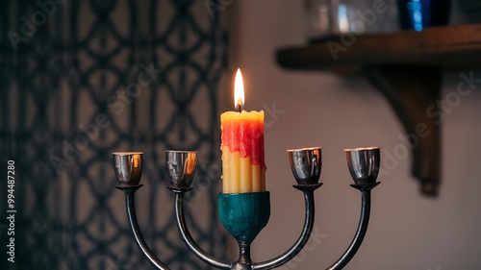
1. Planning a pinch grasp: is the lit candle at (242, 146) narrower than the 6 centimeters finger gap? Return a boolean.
True
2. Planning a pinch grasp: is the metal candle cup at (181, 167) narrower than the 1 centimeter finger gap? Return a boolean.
False
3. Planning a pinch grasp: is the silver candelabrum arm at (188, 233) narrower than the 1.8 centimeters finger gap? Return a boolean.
True
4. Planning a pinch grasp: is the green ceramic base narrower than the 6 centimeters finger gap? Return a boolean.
True
